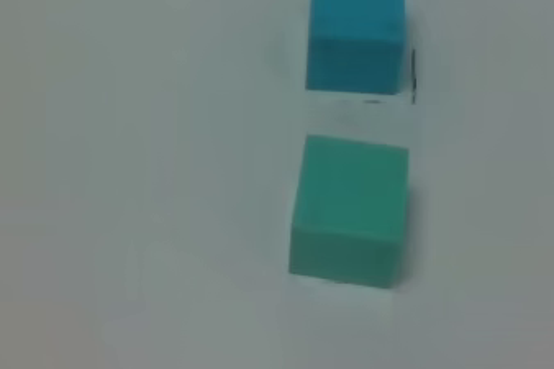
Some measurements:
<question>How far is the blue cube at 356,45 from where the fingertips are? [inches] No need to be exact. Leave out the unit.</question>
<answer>12</answer>
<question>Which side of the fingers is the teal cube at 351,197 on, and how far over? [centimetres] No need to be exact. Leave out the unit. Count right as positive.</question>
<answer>4</answer>
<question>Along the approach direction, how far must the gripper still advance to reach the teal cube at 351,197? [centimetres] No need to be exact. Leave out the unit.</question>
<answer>22</answer>
